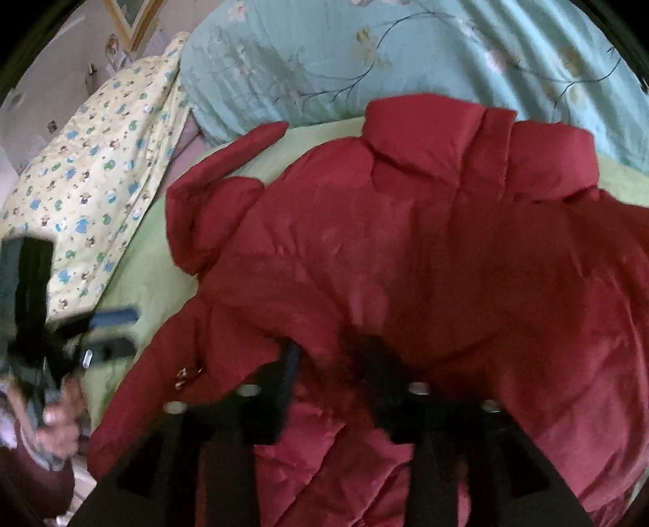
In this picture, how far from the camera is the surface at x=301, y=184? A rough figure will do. 10 inches
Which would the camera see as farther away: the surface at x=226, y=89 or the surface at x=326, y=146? the surface at x=226, y=89
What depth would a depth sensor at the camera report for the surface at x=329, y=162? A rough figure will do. 10 inches
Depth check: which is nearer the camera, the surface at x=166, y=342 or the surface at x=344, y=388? the surface at x=344, y=388
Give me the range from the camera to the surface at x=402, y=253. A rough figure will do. 7 inches
